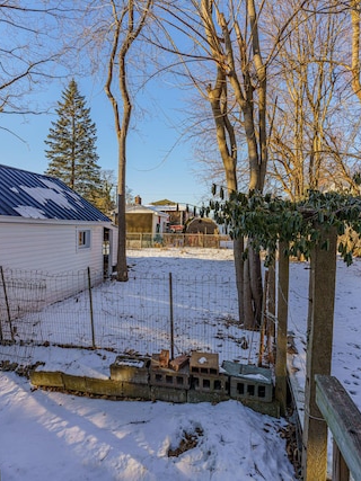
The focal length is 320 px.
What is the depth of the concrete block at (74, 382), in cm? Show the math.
Opposite edges: (63, 380), (86, 384)
Physical span ≈ 32.8 cm
Apparent span = √((86 − 63)² + (384 − 380)²) = 23 px
Depth = focal length × physical span / apparent span = 320 × 32.8 / 23 = 456.3 cm
